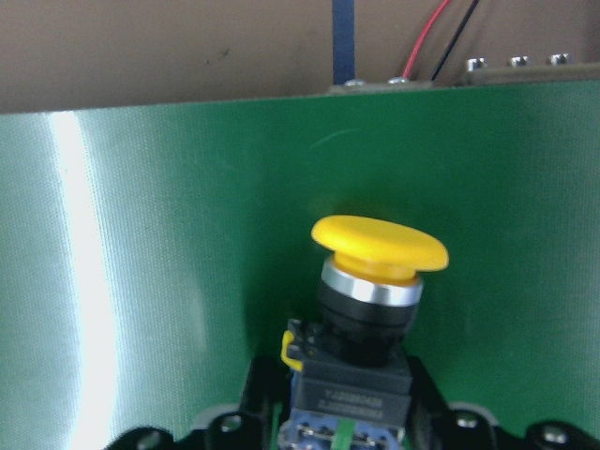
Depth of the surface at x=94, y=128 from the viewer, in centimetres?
About 14.2 centimetres

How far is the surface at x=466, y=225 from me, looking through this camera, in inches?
About 6.0 inches

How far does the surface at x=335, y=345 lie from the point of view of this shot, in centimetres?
About 12.7 centimetres

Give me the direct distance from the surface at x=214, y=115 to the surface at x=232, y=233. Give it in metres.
About 0.040 metres

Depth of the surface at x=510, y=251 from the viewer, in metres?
About 0.155 metres

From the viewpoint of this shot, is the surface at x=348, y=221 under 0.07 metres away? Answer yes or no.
No

